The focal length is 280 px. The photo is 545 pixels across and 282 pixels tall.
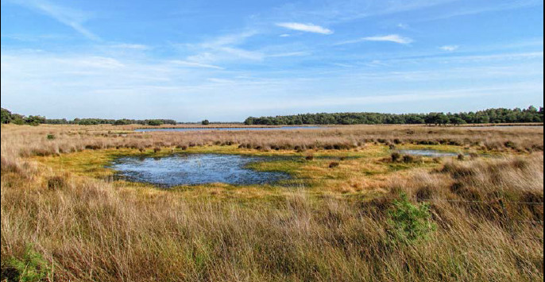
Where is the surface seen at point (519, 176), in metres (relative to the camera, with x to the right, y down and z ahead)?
(8.31, 1.20, 9.47)

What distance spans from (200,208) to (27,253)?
384 cm

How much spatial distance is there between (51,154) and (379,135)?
160ft

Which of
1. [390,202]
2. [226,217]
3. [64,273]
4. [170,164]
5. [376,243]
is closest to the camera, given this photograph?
[64,273]

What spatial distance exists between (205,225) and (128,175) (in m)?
13.7

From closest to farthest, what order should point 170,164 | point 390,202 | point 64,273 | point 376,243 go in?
point 64,273 → point 376,243 → point 390,202 → point 170,164

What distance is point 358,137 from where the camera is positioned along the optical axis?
47.3 metres

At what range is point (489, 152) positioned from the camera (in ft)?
90.9

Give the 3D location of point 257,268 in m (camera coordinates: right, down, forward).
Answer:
(-0.20, 1.74, 3.87)

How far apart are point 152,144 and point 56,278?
117 feet

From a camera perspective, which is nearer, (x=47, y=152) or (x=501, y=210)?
(x=501, y=210)

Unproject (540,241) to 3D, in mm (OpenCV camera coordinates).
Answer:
(4310, 1622, 4535)

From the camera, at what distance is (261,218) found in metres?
5.73

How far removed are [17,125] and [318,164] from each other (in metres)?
18.0

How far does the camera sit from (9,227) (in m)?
4.35

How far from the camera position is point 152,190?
40.4 feet

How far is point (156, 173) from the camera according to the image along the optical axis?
17.5 metres

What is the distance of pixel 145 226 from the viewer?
16.8 ft

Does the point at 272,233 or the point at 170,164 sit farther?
the point at 170,164

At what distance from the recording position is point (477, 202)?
716 cm

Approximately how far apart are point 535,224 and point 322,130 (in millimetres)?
68946

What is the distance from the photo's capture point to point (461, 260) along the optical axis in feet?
12.4

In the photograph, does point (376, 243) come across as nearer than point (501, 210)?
Yes
